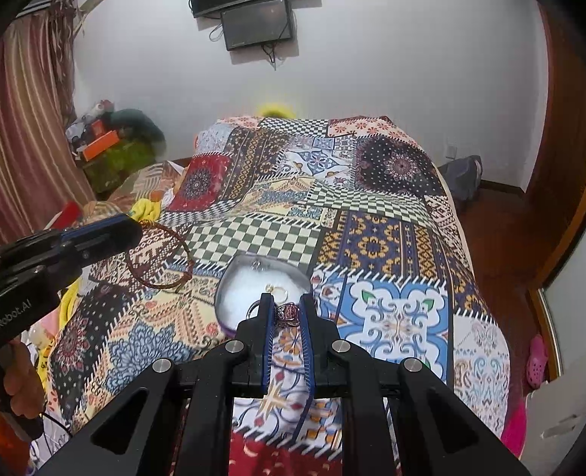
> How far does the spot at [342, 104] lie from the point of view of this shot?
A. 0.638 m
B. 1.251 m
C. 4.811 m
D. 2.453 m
B. 1.251 m
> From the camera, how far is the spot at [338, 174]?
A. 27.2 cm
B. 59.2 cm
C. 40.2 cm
B. 59.2 cm
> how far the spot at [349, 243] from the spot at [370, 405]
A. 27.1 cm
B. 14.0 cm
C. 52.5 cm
A. 27.1 cm
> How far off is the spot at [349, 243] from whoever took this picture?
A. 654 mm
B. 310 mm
B. 310 mm
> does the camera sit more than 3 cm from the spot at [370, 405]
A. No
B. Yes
B. Yes
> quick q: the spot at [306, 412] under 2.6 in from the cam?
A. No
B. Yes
A. No
